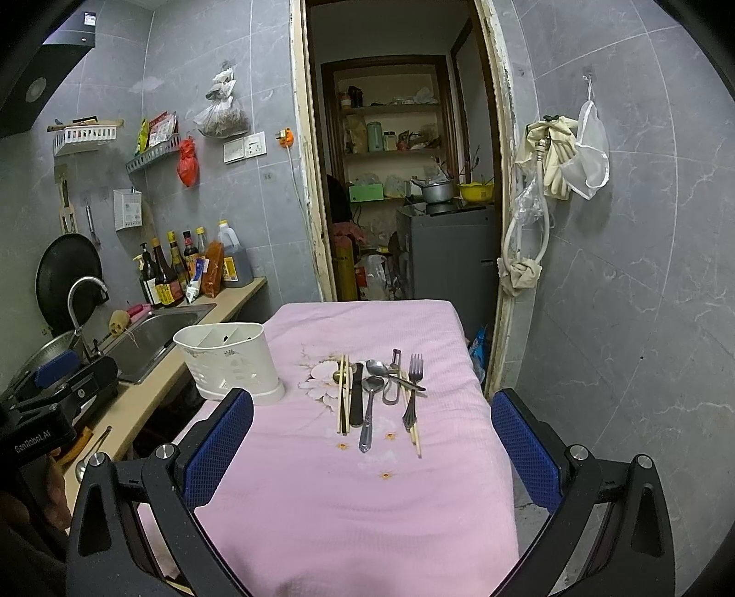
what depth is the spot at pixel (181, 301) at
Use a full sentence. The spot at pixel (181, 301) has a depth from the camera of 897 millimeters.
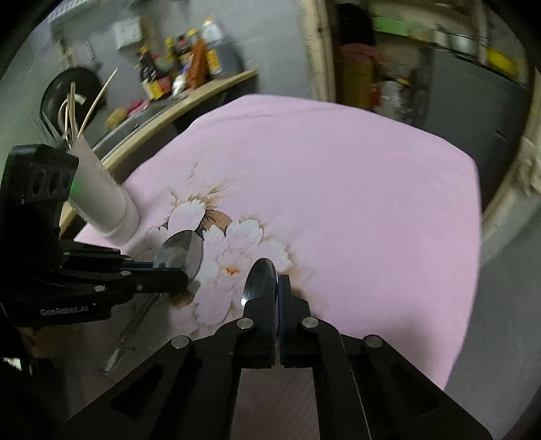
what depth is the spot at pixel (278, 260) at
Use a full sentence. The spot at pixel (278, 260) has a depth from the camera of 165 millimeters.
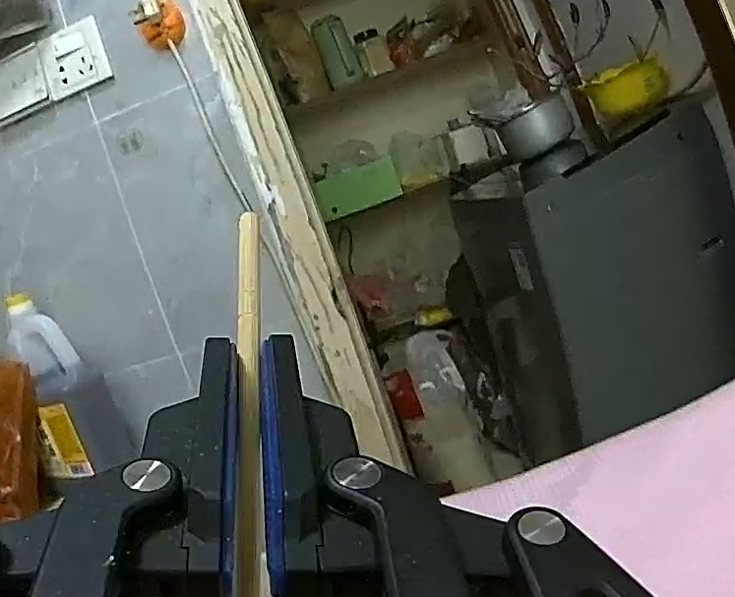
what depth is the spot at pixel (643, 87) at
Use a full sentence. The spot at pixel (643, 87) has a depth from the camera of 1137 millimeters.
